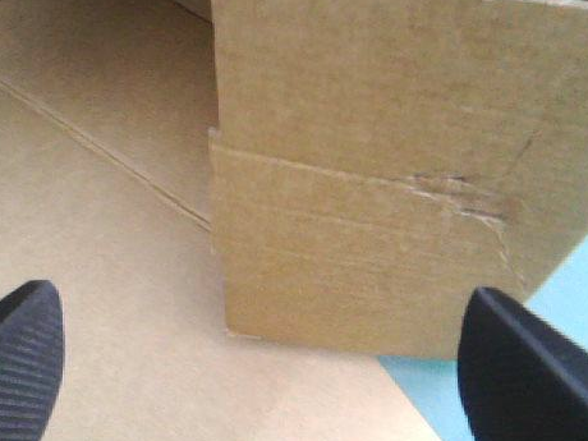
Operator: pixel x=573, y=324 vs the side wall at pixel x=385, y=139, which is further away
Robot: Pixel x=573, y=324
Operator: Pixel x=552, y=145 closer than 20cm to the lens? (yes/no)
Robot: Yes
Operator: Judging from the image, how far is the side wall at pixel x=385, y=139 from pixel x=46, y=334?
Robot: 9.0cm
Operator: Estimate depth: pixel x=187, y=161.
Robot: 31.8cm
